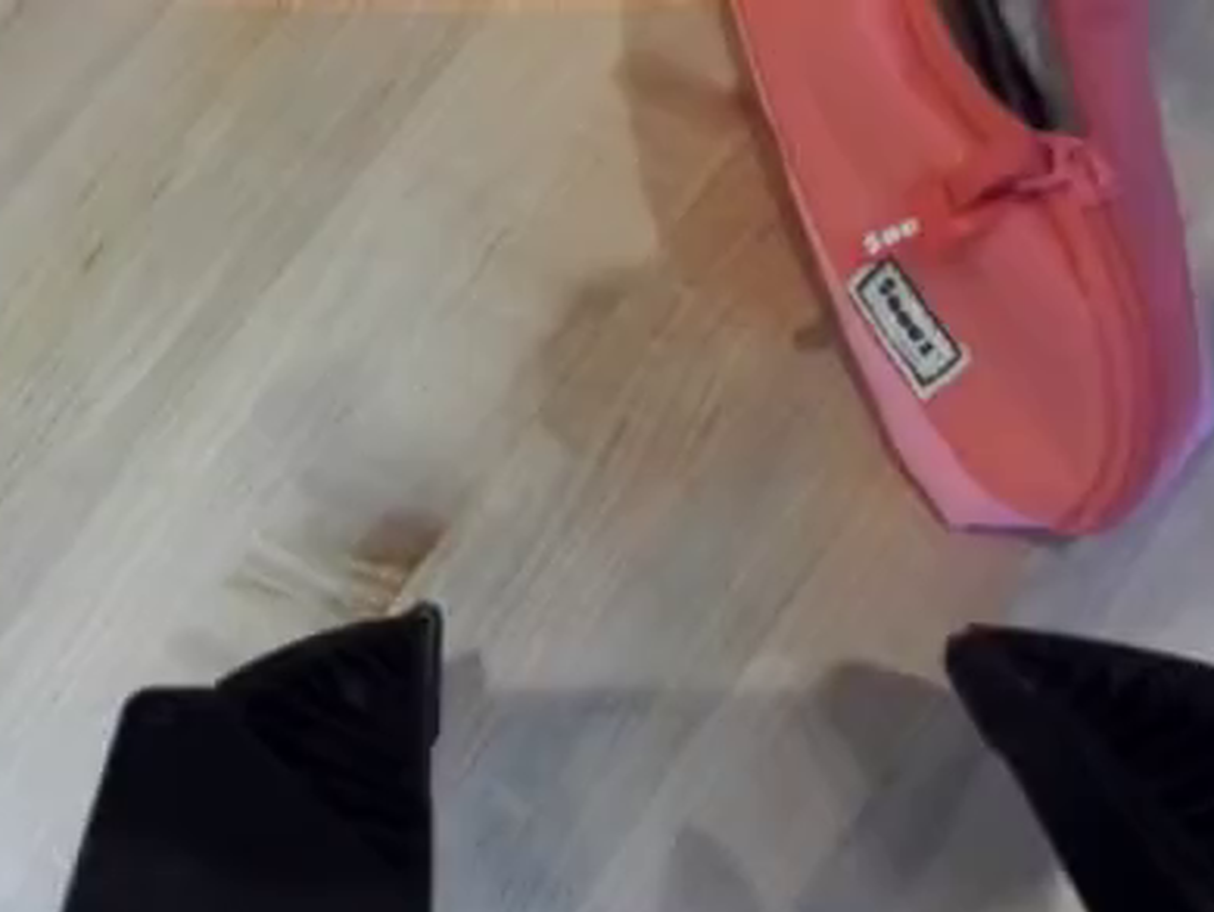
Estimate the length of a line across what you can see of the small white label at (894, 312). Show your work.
Actual span ~ 3.6 cm
Endpoints: (863, 273), (950, 382)
Apparent span = sqrt((950 - 863)**2 + (382 - 273)**2) = 139 px
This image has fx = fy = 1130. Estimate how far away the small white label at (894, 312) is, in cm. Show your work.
Distance from the camera = focal length * actual span / apparent span = 1130 * 3.6 / 139 = 29.3 cm
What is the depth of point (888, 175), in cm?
27.0
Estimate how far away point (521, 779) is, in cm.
31.6
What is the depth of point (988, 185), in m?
0.244
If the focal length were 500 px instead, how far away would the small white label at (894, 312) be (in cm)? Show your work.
Distance from the camera = focal length * actual span / apparent span = 500 * 3.6 / 139 = 12.9 cm
